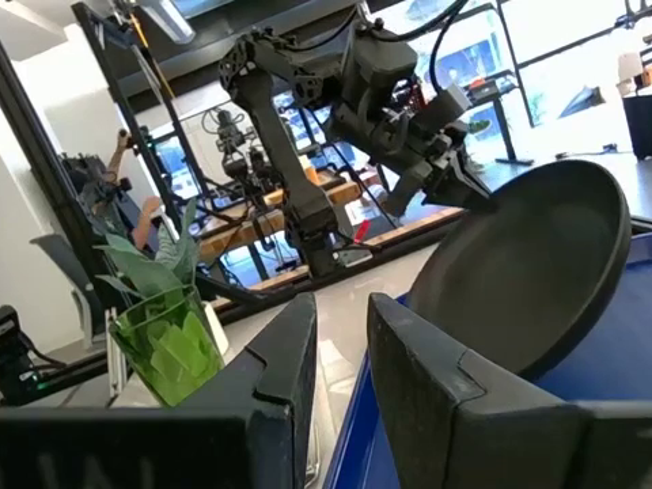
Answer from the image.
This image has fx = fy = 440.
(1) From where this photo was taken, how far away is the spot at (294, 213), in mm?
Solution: Close to 729 mm.
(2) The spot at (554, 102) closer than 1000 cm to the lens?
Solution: Yes
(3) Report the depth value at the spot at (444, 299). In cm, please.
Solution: 45.9 cm, roughly.
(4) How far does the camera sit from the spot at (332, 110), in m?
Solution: Somewhere near 0.494 m.
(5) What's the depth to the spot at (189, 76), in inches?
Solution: Roughly 170.7 in.
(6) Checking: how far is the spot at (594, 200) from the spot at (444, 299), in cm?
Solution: Straight line: 16.5 cm.
